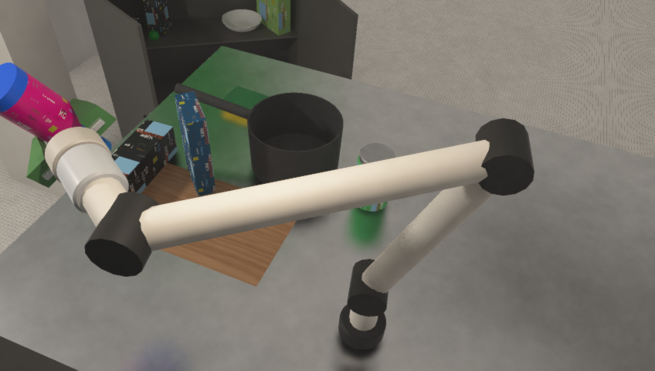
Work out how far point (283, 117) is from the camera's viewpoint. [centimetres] 120.3 cm
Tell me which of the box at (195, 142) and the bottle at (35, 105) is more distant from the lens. the box
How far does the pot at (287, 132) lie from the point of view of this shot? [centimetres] 123.6 cm
